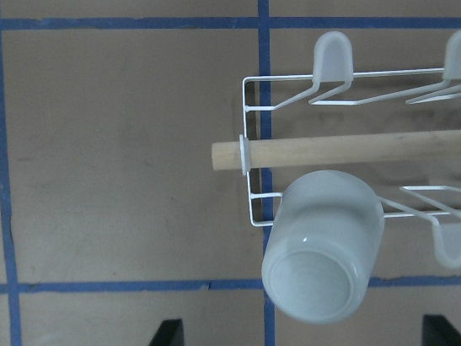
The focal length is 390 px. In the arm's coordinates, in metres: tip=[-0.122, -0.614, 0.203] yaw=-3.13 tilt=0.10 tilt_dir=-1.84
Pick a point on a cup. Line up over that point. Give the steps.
Cup: pixel (324, 239)
Going straight down, the gripper lands at: (291, 290)
Gap right in the image ≈ 0.019 m
Gap up in the image ≈ 0.027 m
Image right, in the arm's axes = (cos(yaw), sin(yaw)) = (cos(-3.13), sin(-3.13)) = (-1.000, -0.012)
Image up, in the arm's axes = (-sin(yaw), cos(yaw)) = (0.012, -1.000)
Move = gap right · image right + gap up · image up = 0.019 · (-1.000, -0.012) + 0.027 · (0.012, -1.000) = (-0.019, -0.027) m
New position = tip + move = (-0.122, -0.614) + (-0.019, -0.027) = (-0.141, -0.641) m
Distance to move = √((-0.019)² + (-0.027)²) = 0.033 m
Lined up before moving (within 0.02 m)? 0.033 ≥ 0.02, so no
